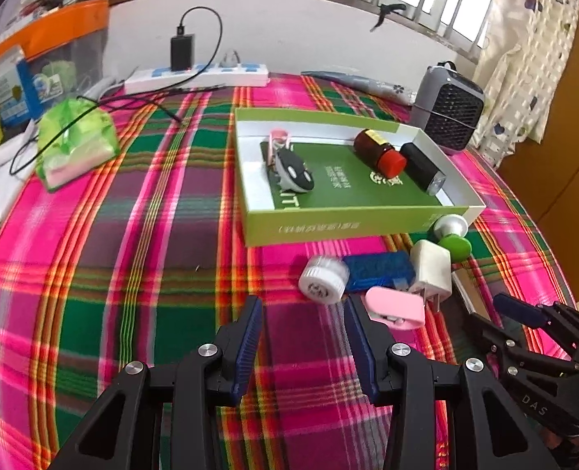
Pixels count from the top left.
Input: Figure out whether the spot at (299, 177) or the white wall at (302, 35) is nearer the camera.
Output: Pretty sure it's the spot at (299, 177).
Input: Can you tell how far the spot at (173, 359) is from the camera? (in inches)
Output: The spot at (173, 359) sits about 4.6 inches away.
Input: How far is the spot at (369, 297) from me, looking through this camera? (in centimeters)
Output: Close to 13.5 centimeters.
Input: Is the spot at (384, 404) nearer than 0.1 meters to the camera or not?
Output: Yep
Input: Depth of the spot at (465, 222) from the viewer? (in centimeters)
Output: About 18.4 centimeters.
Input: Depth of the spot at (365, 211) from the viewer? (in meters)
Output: Around 0.165 meters.
